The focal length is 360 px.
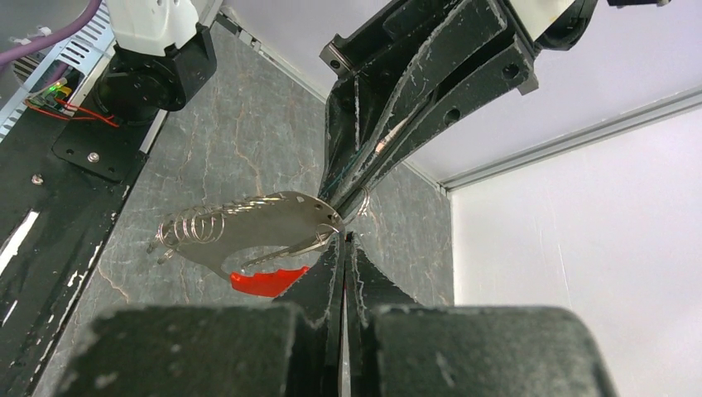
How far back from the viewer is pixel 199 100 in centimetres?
51.0

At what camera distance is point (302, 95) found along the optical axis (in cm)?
67.1

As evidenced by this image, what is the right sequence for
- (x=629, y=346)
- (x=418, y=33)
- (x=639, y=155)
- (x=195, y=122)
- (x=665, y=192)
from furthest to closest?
(x=639, y=155)
(x=665, y=192)
(x=629, y=346)
(x=195, y=122)
(x=418, y=33)

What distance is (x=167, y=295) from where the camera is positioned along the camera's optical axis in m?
0.405

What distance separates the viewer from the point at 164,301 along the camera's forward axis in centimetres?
40.2

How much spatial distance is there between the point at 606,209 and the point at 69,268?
88.4 centimetres

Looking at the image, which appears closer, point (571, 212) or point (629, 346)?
point (629, 346)

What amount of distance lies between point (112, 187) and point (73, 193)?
3.8 cm

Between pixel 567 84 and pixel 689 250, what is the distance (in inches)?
14.14

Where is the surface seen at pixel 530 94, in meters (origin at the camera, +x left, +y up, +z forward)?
(-0.370, 0.215, 0.728)

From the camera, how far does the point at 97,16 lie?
439mm

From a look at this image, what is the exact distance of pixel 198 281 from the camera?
43.5 centimetres

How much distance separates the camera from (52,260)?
34.1cm

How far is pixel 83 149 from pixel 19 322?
0.577ft

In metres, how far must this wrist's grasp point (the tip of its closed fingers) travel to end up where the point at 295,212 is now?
0.037

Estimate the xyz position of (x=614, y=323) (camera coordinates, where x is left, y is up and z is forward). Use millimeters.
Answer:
(-477, -223, 637)

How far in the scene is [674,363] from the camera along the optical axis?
56.6cm

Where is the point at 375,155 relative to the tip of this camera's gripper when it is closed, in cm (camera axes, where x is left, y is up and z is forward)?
(-1.4, 3.8, 2.4)

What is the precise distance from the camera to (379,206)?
73.9cm

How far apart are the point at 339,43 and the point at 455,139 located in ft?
2.383

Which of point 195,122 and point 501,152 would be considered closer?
point 195,122

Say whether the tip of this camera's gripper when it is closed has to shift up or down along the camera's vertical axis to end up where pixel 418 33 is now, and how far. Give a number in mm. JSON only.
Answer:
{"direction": "up", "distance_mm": 98}

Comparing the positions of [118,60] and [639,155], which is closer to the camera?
[118,60]

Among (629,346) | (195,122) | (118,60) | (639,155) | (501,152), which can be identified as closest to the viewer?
(118,60)

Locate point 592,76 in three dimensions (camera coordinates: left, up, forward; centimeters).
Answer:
(-46.0, 23.3, 67.1)

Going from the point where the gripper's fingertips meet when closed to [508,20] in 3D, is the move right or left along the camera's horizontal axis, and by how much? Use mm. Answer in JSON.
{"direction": "right", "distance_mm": 73}

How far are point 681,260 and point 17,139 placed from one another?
94.8cm
